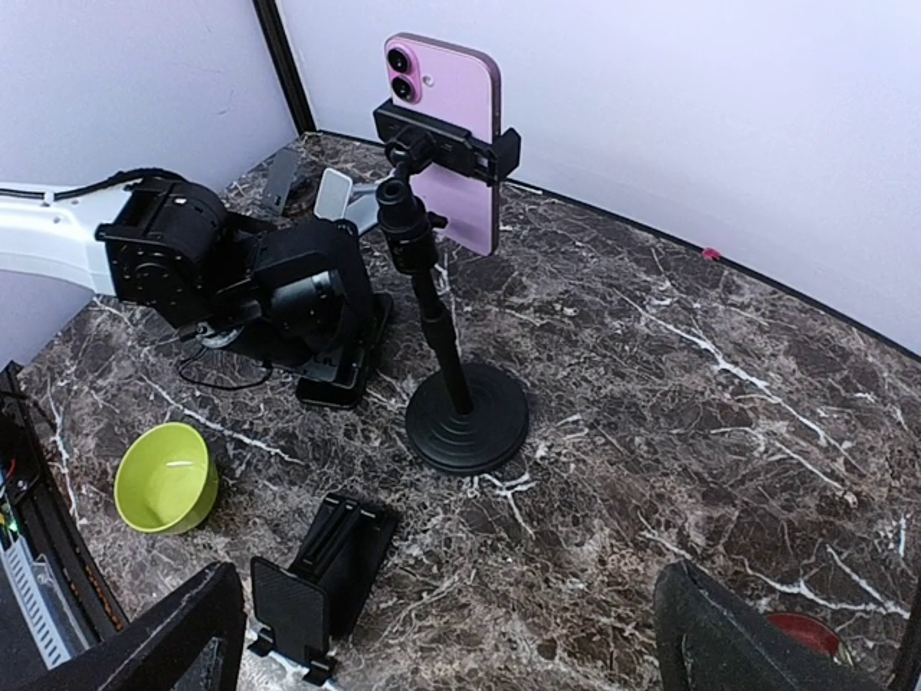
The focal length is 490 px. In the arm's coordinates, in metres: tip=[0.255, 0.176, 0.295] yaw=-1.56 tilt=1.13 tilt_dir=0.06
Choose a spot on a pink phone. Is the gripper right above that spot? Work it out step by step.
Pink phone: at (449, 82)
Where the gripper would land: (494, 658)
Offset right in the image ≈ 0.003 m
Offset up in the image ≈ 0.226 m
Image right, in the arm's axes = (cos(yaw), sin(yaw)) = (cos(-1.56), sin(-1.56)) = (0.011, -1.000)
Image up, in the arm's axes = (-sin(yaw), cos(yaw)) = (1.000, 0.011)
Move = offset right * image right + offset up * image up = 0.003 * (0.011, -1.000) + 0.226 * (1.000, 0.011) = (0.226, -0.001) m
Target = tip + move = (0.255, 0.176) + (0.226, -0.001) = (0.481, 0.175) m
Length of the move = sqrt(0.226^2 + (-0.001)^2) = 0.226 m
Lined up (within 0.02 m)? 0.226 >= 0.02, so no
